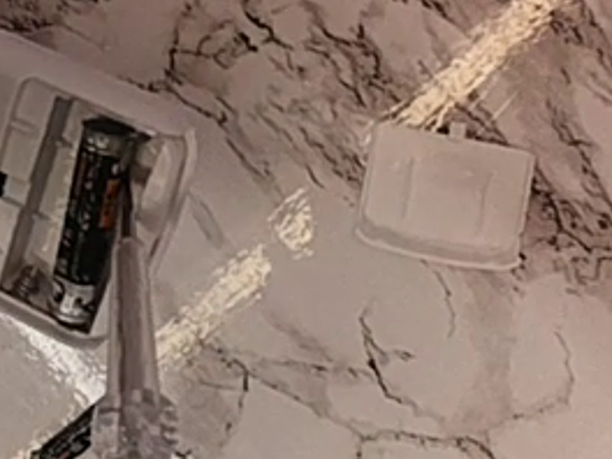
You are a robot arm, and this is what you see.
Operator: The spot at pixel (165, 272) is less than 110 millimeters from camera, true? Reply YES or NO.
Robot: NO
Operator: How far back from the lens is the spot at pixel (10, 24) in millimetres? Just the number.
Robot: 234
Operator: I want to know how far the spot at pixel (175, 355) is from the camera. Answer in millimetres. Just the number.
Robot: 239
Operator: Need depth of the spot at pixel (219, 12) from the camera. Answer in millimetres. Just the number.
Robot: 231
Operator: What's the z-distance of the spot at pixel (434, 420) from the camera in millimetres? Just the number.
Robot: 237
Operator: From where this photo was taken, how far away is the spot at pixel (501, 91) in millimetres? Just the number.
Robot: 230
